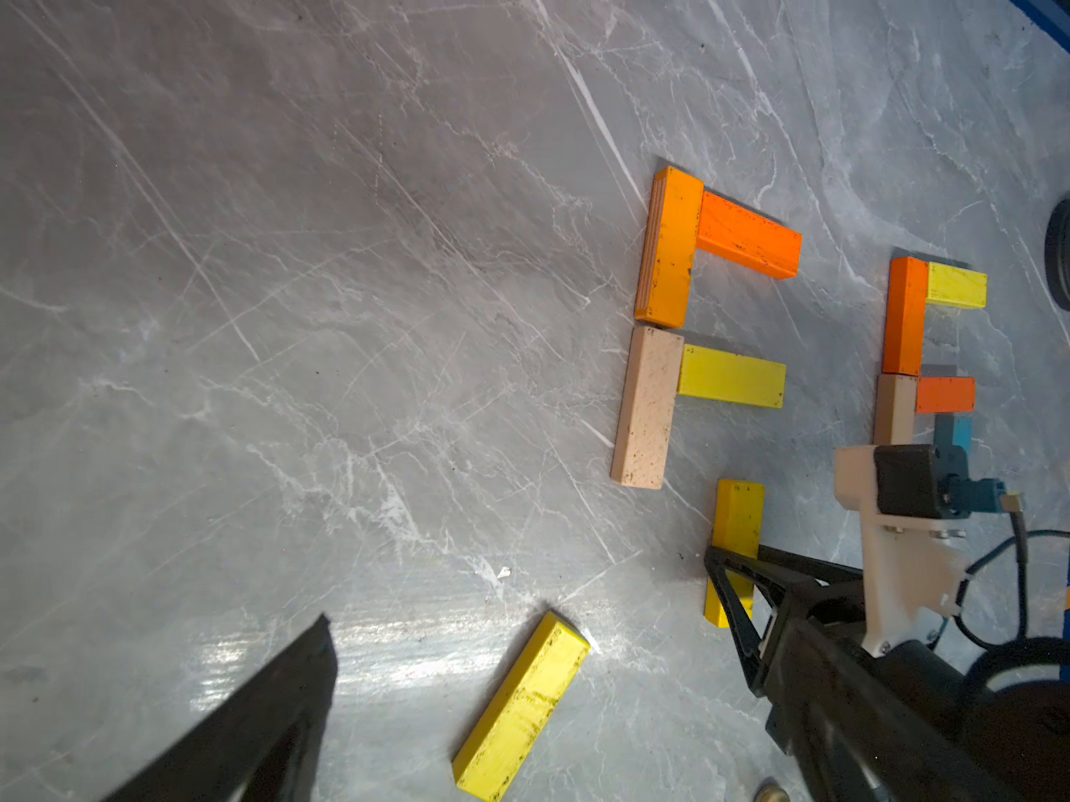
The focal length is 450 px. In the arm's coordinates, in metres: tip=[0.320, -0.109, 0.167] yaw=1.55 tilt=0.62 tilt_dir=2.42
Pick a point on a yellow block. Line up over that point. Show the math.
Yellow block: pixel (731, 374)
Where the gripper would land: (441, 497)
Error right in the picture ≈ 0.181 m
Error up in the picture ≈ 0.060 m
Picture right, in the arm's axes = (cos(yaw), sin(yaw)) = (cos(1.55), sin(1.55)) = (0.021, 1.000)
Picture up, in the arm's axes = (-sin(yaw), cos(yaw)) = (-1.000, 0.021)
Move = error right × picture right + error up × picture up = 0.181 × (0.021, 1.000) + 0.060 × (-1.000, 0.021) = (-0.056, 0.182) m
Goal = tip + move = (0.320, -0.109) + (-0.056, 0.182) = (0.264, 0.073) m
Length of the move = √((-0.056)² + 0.182²) = 0.190 m
Lined up already (within 0.02 m)? 0.190 ≥ 0.02, so no
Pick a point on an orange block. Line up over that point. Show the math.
Orange block: pixel (670, 246)
Where the gripper would land: (441, 497)
Error right in the picture ≈ 0.132 m
Error up in the picture ≈ 0.131 m
Picture right, in the arm's axes = (cos(yaw), sin(yaw)) = (cos(1.55), sin(1.55)) = (0.021, 1.000)
Picture up, in the arm's axes = (-sin(yaw), cos(yaw)) = (-1.000, 0.021)
Move = error right × picture right + error up × picture up = 0.132 × (0.021, 1.000) + 0.131 × (-1.000, 0.021) = (-0.128, 0.135) m
Goal = tip + move = (0.320, -0.109) + (-0.128, 0.135) = (0.192, 0.026) m
Length of the move = √((-0.128)² + 0.135²) = 0.186 m
Lined up already (within 0.02 m)? 0.186 ≥ 0.02, so no
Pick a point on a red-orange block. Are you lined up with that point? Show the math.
Red-orange block: pixel (747, 236)
Where the gripper would land: (441, 497)
Error right in the picture ≈ 0.194 m
Error up in the picture ≈ 0.144 m
Picture right, in the arm's axes = (cos(yaw), sin(yaw)) = (cos(1.55), sin(1.55)) = (0.021, 1.000)
Picture up, in the arm's axes = (-sin(yaw), cos(yaw)) = (-1.000, 0.021)
Move = error right × picture right + error up × picture up = 0.194 × (0.021, 1.000) + 0.144 × (-1.000, 0.021) = (-0.140, 0.197) m
Goal = tip + move = (0.320, -0.109) + (-0.140, 0.197) = (0.180, 0.088) m
Length of the move = √((-0.140)² + 0.197²) = 0.242 m
Lined up (within 0.02 m)? 0.242 ≥ 0.02, so no
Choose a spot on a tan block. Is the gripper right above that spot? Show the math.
Tan block: pixel (646, 406)
Where the gripper would land: (441, 497)
Error right in the picture ≈ 0.116 m
Error up in the picture ≈ 0.042 m
Picture right, in the arm's axes = (cos(yaw), sin(yaw)) = (cos(1.55), sin(1.55)) = (0.021, 1.000)
Picture up, in the arm's axes = (-sin(yaw), cos(yaw)) = (-1.000, 0.021)
Move = error right × picture right + error up × picture up = 0.116 × (0.021, 1.000) + 0.042 × (-1.000, 0.021) = (-0.040, 0.117) m
Goal = tip + move = (0.320, -0.109) + (-0.040, 0.117) = (0.280, 0.008) m
Length of the move = √((-0.040)² + 0.117²) = 0.124 m
Lined up (within 0.02 m)? 0.124 ≥ 0.02, so no
